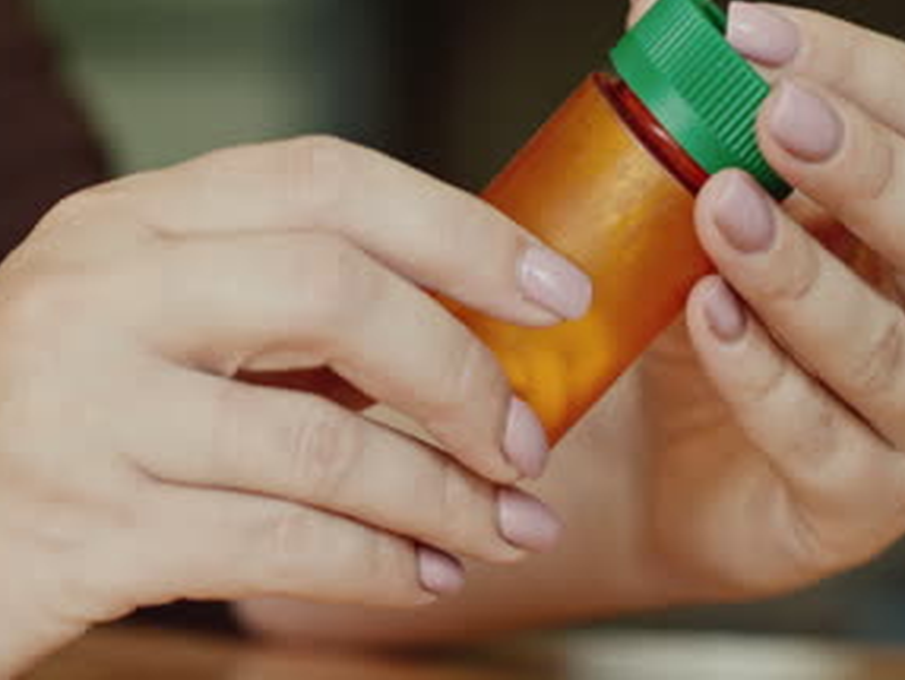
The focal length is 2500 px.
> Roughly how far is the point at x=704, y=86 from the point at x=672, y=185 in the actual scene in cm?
1.7 centimeters
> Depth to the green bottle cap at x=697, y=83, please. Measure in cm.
41.8 centimeters
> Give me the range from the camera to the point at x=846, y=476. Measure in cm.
49.5 centimeters
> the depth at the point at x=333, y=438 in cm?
42.1 centimeters
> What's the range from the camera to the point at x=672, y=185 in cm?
41.8 centimeters
